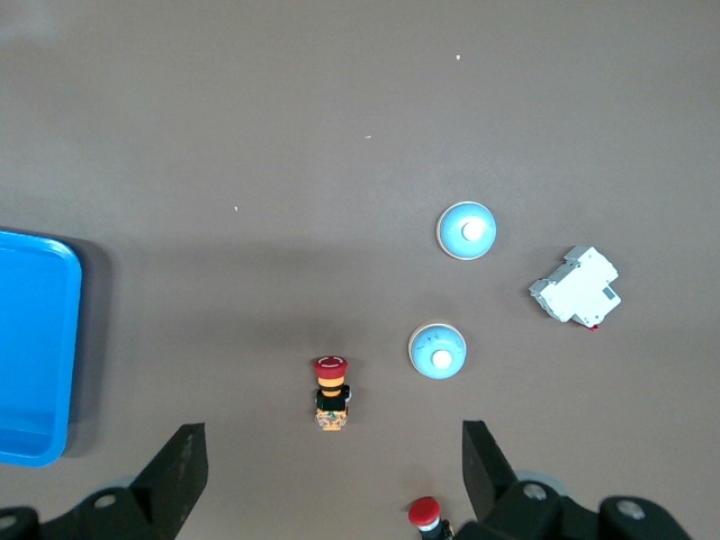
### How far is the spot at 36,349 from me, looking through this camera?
Roughly 0.510 meters from the viewpoint.

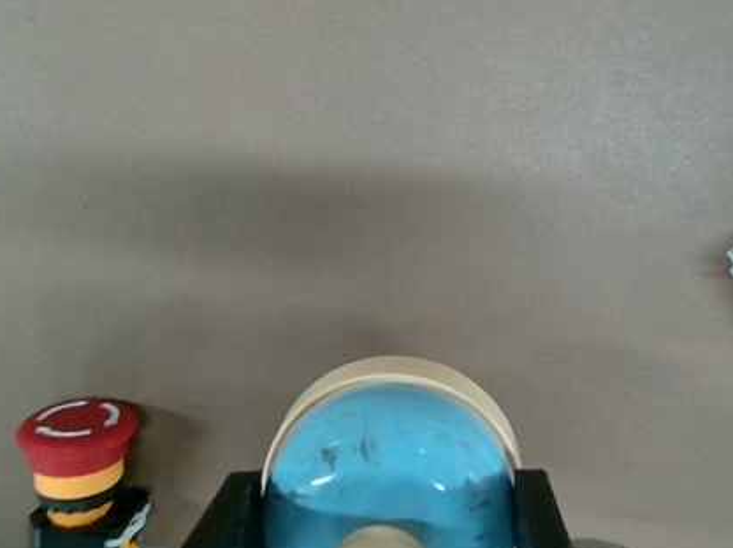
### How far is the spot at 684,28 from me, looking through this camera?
Roughly 0.216 meters from the viewpoint.

